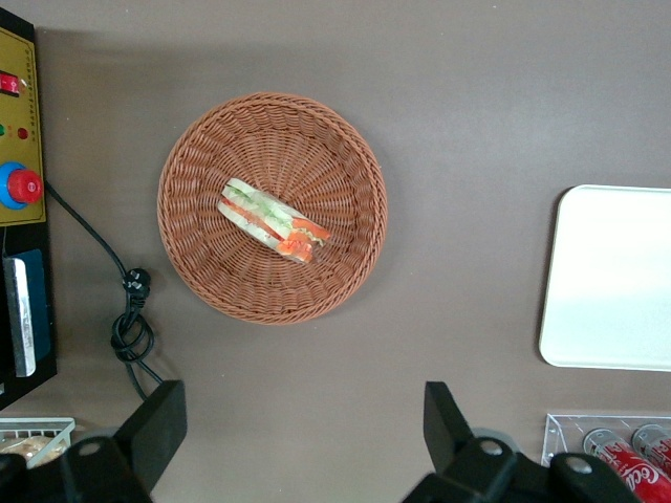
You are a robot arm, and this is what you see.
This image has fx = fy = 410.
Which is narrower when measured in real life, the sandwich or the reddish-brown wicker basket at (211,178)?
Options: the reddish-brown wicker basket | the sandwich
the sandwich

Left or right: which way does the cream tray at (613,277) travel to reach the sandwich in this shot?
Options: left | right
left

How must the reddish-brown wicker basket at (211,178) translate in the camera frame (left/right, up/down, forward/back) to arrive where the sandwich at (274,220) is?
Options: left 10 cm, down 7 cm and back 9 cm | left 10 cm, up 7 cm and back 9 cm | right 10 cm, up 7 cm and back 9 cm | right 10 cm, down 7 cm and back 9 cm
right 10 cm, down 7 cm and back 9 cm

To bring the cream tray at (613,277) over to the reddish-brown wicker basket at (211,178), does the robot need to move it down or up in the image?
Options: down | up
up

